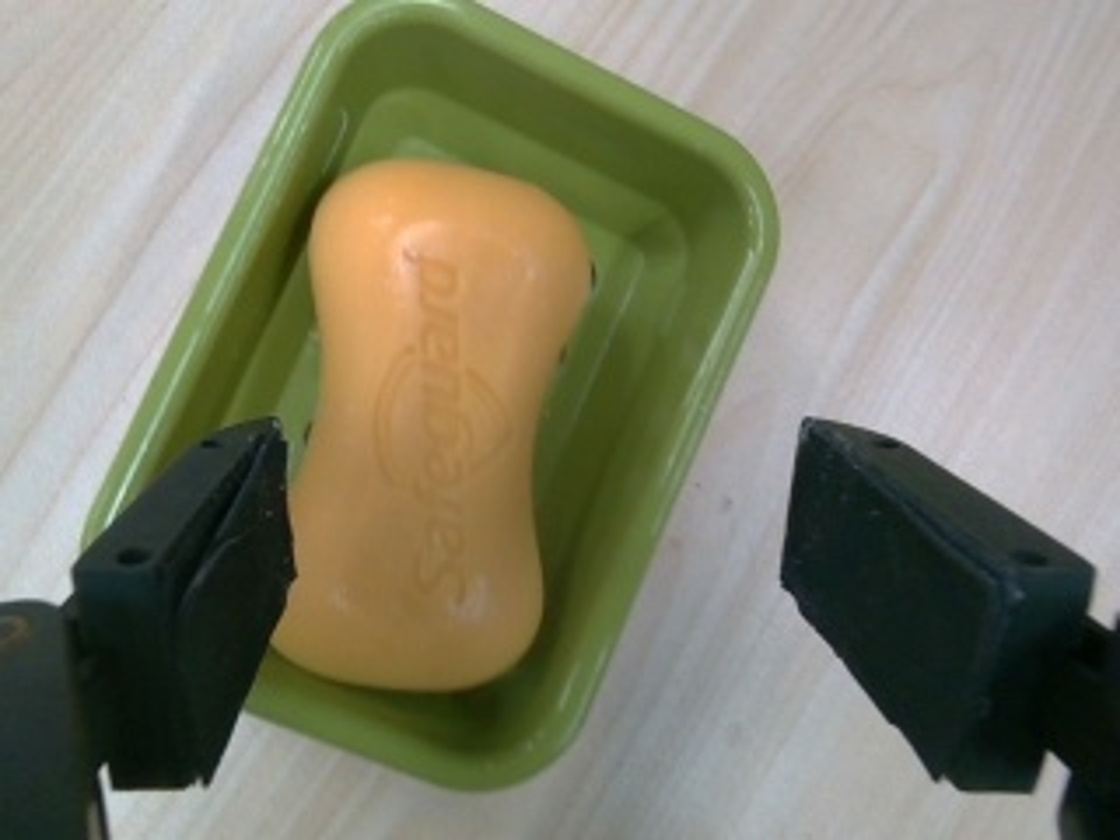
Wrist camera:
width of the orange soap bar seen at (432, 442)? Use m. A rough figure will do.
~0.04 m.
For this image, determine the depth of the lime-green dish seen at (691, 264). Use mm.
~155 mm.
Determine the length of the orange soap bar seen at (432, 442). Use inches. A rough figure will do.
~4 in.
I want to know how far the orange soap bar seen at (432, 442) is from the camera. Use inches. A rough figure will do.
~5 in.
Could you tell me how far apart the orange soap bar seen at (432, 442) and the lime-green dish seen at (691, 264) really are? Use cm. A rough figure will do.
~7 cm.
